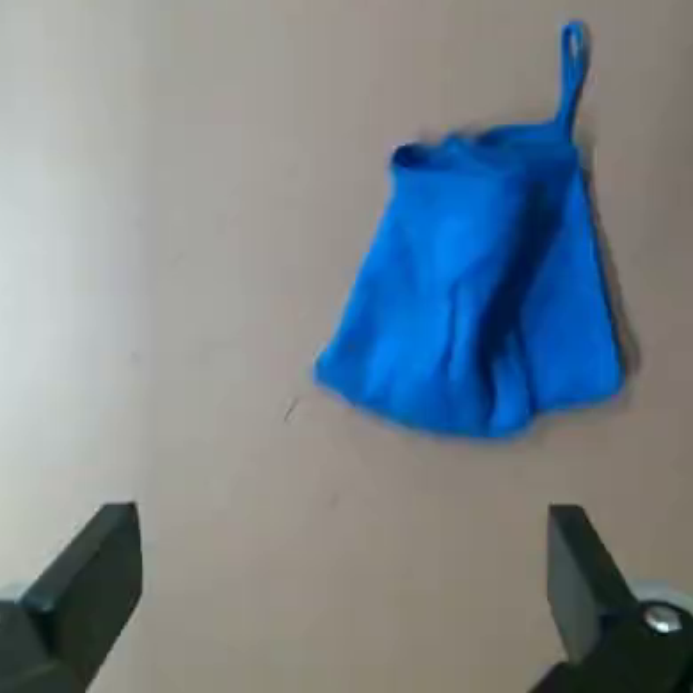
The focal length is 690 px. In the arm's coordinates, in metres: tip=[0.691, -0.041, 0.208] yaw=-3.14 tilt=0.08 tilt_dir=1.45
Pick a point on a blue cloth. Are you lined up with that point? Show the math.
Blue cloth: pixel (477, 327)
Going straight down, the gripper lands at: (373, 307)
Error right in the image ≈ 0.051 m
Error up in the image ≈ -0.008 m
Image right, in the arm's axes = (cos(yaw), sin(yaw)) = (cos(-3.14), sin(-3.14)) = (-1.000, -0.002)
Image up, in the arm's axes = (-sin(yaw), cos(yaw)) = (0.002, -1.000)
Move = error right × image right + error up × image up = 0.051 × (-1.000, -0.002) + (-0.008) × (0.002, -1.000) = (-0.051, 0.008) m
Target = tip + move = (0.691, -0.041) + (-0.051, 0.008) = (0.640, -0.033) m
Distance to move = √((-0.051)² + 0.008²) = 0.052 m
Lined up (within 0.02 m)? 0.052 ≥ 0.02, so no
